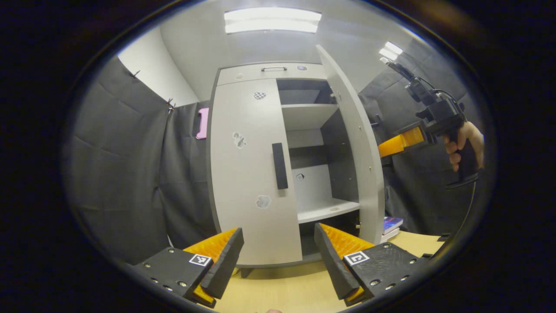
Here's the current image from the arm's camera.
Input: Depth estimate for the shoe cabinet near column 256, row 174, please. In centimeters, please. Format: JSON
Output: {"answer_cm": 43.6}
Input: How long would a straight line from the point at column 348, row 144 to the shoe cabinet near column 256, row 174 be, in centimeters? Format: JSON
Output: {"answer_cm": 37.4}
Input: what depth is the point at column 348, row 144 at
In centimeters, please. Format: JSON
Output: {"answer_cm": 49.6}
